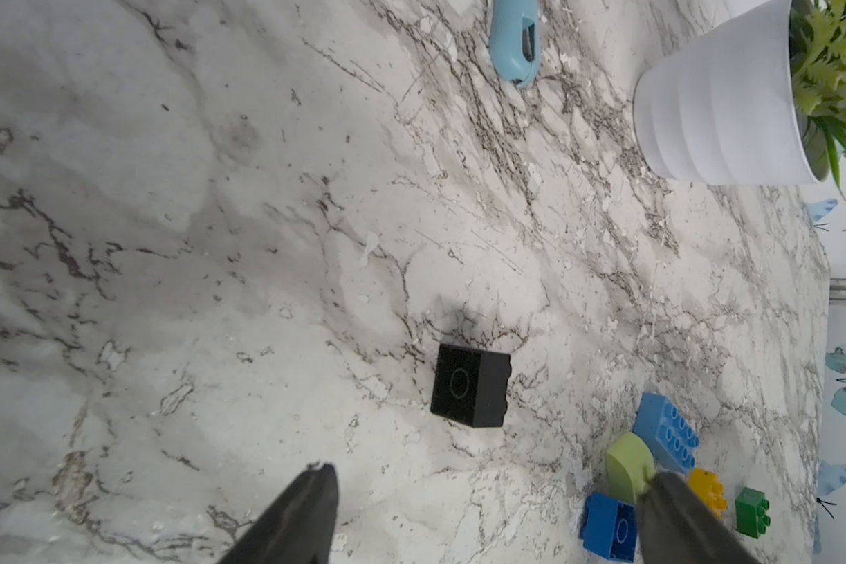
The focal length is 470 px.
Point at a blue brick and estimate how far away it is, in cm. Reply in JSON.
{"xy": [665, 429], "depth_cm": 34.7}
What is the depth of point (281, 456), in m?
0.182
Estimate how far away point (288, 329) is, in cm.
18.6
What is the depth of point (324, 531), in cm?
9.0
